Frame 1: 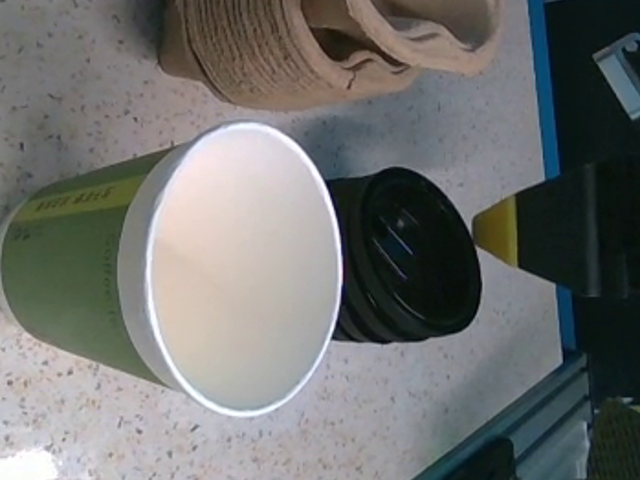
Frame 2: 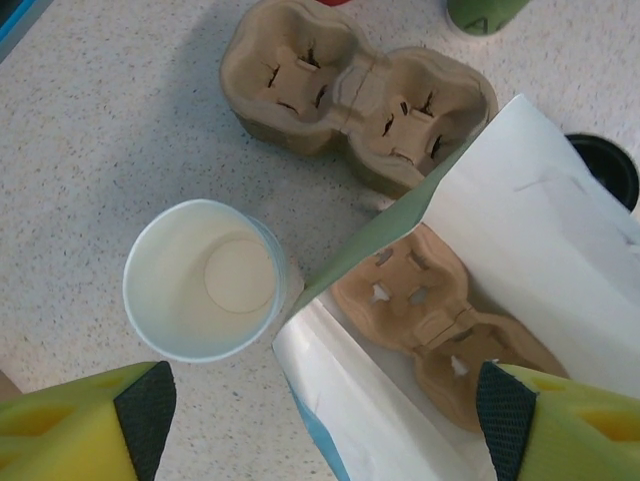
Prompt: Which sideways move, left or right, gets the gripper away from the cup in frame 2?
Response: Right

